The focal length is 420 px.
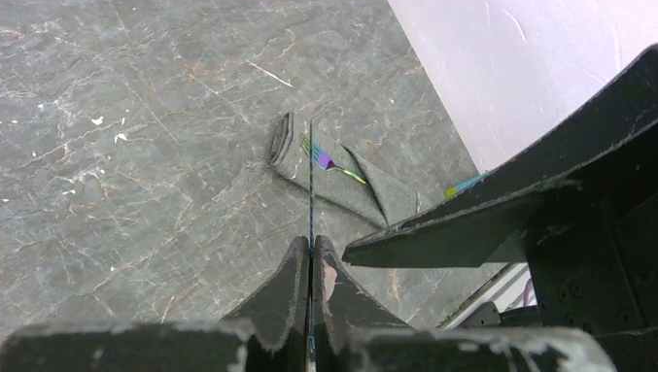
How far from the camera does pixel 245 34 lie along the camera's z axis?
55.1 cm

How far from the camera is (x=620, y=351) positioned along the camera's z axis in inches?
4.05

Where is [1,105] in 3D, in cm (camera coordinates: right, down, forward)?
(-27.5, -6.8, 34.2)

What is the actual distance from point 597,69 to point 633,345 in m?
0.686

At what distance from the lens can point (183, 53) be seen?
18.81 inches

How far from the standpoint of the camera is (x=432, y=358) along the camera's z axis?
3.2 centimetres

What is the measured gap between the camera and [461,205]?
142 mm

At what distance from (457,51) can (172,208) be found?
0.621m

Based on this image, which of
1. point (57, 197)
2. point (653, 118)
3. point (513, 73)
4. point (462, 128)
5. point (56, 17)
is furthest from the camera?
point (462, 128)

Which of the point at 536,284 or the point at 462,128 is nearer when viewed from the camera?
the point at 536,284

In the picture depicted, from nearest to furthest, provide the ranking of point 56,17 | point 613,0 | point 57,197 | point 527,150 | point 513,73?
point 527,150 → point 57,197 → point 56,17 → point 613,0 → point 513,73

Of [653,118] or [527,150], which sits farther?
[527,150]

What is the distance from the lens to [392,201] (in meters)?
0.555

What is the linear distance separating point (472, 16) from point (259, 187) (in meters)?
0.544

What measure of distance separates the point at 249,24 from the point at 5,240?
1.274 feet

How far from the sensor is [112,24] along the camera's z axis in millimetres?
437

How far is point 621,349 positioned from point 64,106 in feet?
1.406

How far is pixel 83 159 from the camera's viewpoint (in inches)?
14.40

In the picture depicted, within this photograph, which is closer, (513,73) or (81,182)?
(81,182)

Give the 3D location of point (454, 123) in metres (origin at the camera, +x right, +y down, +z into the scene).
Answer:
(0.234, -0.116, 0.795)

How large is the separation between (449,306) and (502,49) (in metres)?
0.457

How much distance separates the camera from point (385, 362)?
0.032 metres

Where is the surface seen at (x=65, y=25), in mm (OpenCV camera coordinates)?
(-259, -158, 406)
